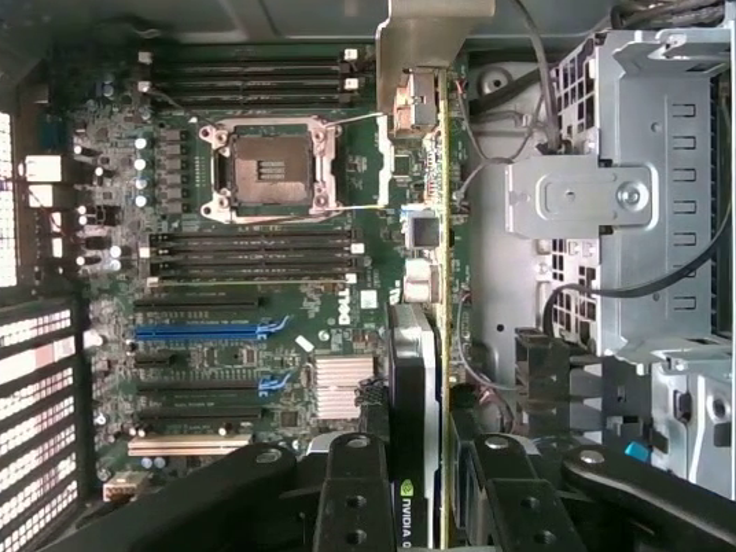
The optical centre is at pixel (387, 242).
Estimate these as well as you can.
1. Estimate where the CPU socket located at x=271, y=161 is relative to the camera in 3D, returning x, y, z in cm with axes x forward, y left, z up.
(39.0, 8.4, 5.9)
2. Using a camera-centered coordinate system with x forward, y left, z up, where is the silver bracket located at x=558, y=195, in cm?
(31.7, -10.0, 2.8)
